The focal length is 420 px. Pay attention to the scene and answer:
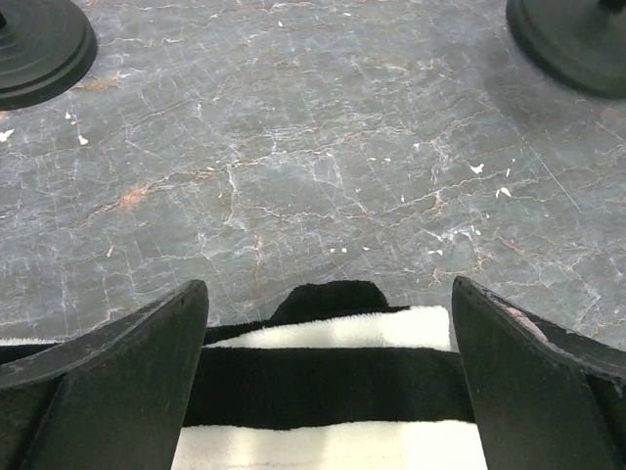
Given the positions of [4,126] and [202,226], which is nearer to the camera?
[202,226]

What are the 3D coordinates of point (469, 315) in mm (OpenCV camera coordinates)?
(48, 25, 128)

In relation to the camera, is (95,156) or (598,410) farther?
(95,156)

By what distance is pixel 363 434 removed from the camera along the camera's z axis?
0.589ft

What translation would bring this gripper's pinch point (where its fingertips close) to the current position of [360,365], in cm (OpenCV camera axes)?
(1.5, 3.9, 3.7)

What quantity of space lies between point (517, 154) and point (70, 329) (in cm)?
30.7

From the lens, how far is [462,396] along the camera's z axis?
0.195 metres

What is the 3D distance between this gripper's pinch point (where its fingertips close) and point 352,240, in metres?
0.115

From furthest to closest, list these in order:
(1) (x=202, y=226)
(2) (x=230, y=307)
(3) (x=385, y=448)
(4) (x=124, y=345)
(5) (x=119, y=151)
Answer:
(5) (x=119, y=151) > (1) (x=202, y=226) > (2) (x=230, y=307) > (3) (x=385, y=448) > (4) (x=124, y=345)

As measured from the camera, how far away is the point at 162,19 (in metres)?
0.339

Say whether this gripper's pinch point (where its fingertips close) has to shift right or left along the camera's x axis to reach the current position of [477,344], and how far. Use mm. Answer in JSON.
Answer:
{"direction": "right", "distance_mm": 42}

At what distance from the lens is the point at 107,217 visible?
10.13 inches

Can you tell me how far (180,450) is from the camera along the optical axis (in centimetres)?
17.4

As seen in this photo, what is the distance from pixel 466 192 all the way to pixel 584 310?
4.08 inches

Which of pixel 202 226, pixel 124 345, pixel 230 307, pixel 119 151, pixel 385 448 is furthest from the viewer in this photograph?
pixel 119 151

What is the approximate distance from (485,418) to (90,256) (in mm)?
221

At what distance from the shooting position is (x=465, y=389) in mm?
197

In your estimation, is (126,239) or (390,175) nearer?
(126,239)

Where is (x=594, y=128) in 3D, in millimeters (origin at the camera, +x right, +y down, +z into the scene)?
(222, -84, 320)

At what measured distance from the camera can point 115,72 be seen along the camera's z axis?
1.015ft

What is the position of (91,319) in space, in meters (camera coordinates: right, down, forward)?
(-0.117, 0.045, 0.229)

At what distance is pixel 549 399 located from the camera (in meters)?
0.080

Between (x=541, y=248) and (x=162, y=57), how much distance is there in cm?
30.1

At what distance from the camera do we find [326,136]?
29.6 centimetres

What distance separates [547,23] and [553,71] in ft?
0.107

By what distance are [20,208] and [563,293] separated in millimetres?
333

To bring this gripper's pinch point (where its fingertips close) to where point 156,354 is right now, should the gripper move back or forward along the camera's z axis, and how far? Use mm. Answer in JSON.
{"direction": "back", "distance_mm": 41}
